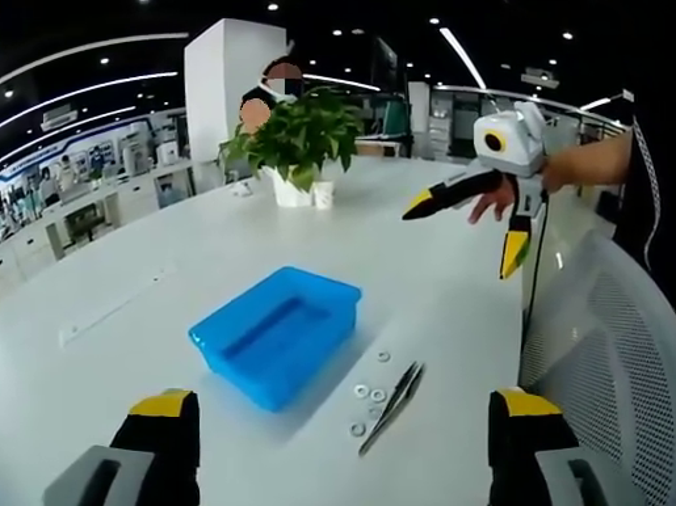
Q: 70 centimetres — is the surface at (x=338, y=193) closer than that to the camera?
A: no
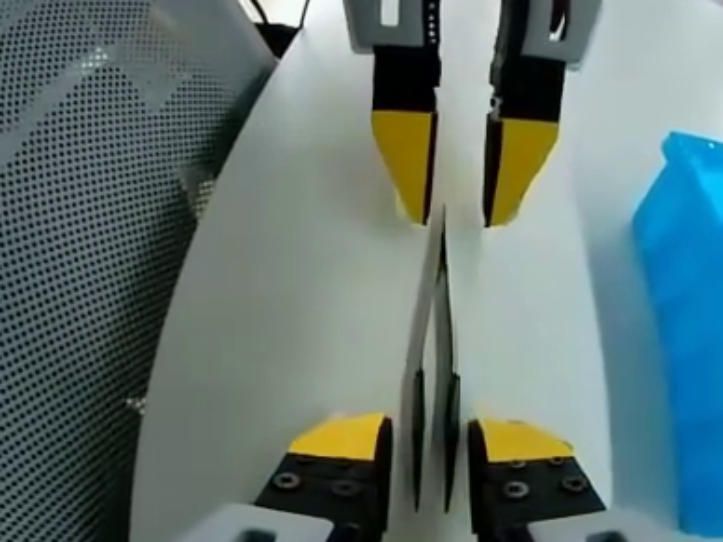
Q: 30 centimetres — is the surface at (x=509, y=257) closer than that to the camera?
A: yes
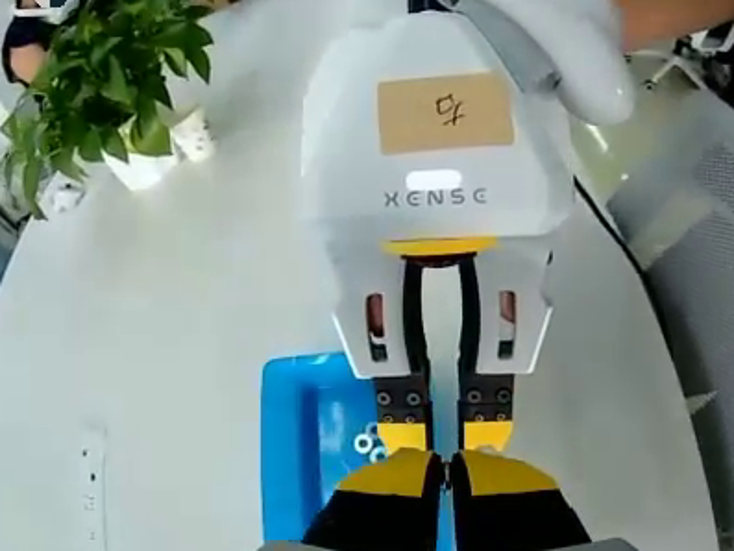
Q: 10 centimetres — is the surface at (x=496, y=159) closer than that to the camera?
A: yes
